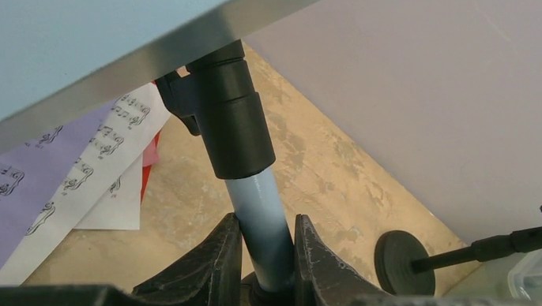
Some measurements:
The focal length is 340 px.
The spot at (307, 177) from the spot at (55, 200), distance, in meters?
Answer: ~0.275 m
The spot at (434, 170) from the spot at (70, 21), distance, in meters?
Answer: ~0.531 m
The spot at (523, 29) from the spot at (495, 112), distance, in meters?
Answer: ~0.106 m
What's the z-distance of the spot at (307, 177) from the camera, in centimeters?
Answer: ~44.2 cm
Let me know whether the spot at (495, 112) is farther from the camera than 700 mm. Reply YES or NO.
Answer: NO
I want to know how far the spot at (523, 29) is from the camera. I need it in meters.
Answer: ~0.362 m
